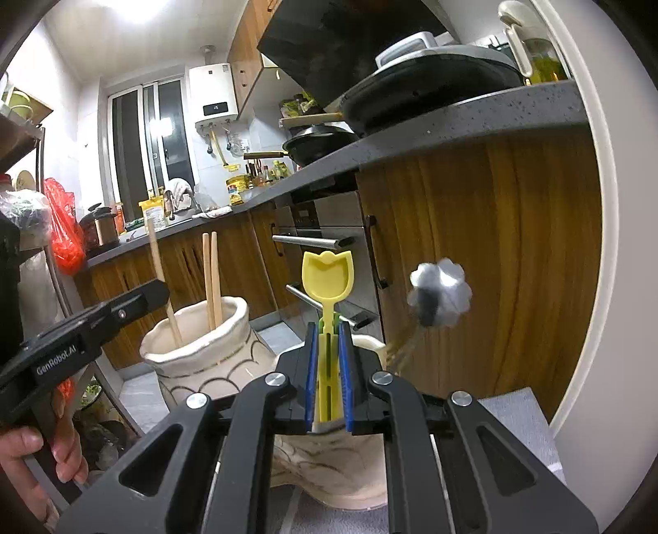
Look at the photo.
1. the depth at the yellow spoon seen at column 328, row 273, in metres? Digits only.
0.149
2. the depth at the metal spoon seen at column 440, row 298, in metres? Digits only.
0.095
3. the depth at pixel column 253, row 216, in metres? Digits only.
1.394
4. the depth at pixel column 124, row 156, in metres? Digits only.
1.447
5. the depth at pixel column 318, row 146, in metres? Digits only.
1.004
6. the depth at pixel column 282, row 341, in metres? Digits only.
1.385
